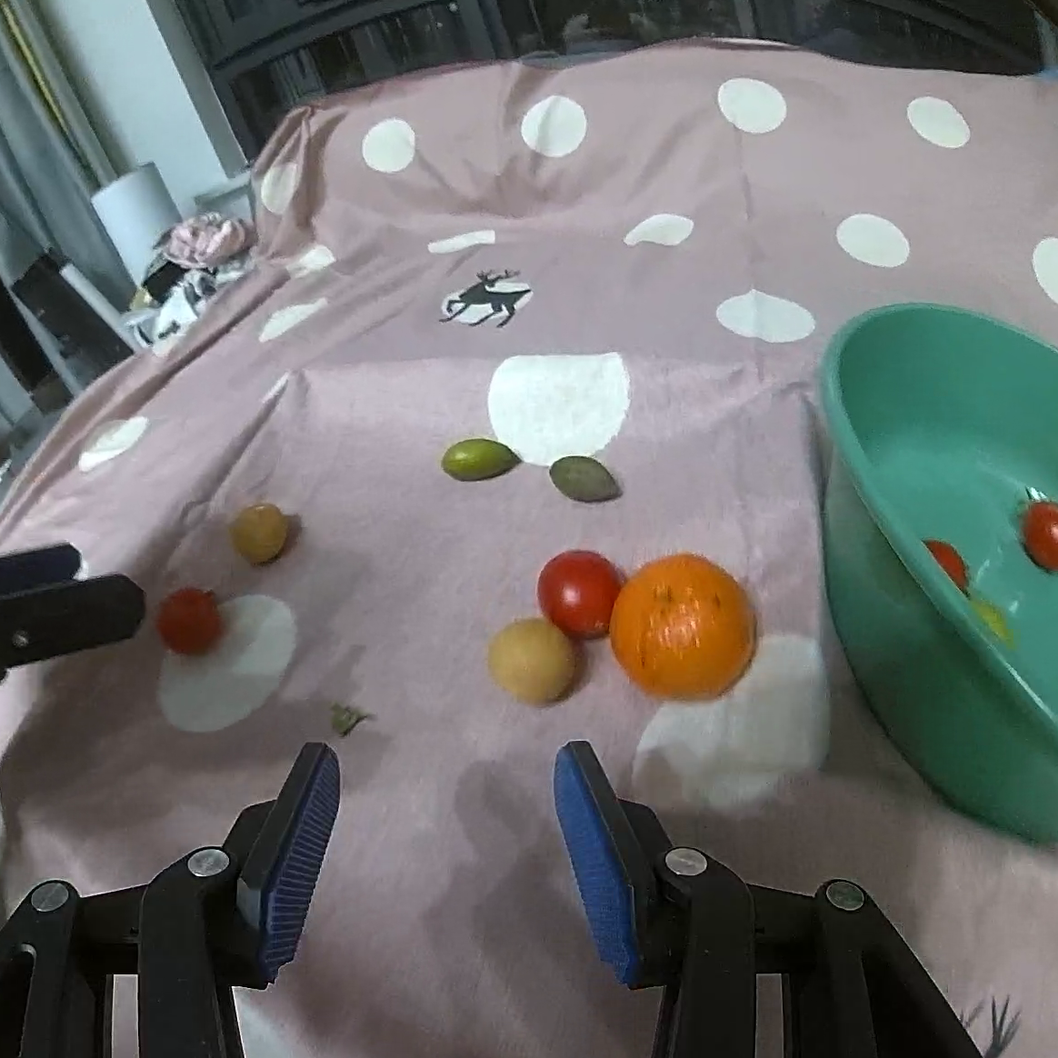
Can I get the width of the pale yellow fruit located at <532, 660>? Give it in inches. 1.1 in
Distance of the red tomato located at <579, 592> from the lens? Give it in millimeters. 177 mm
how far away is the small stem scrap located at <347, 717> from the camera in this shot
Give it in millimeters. 196 mm
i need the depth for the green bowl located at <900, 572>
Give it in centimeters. 9.5 cm
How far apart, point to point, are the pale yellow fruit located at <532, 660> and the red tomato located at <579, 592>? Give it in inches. 1.1 in
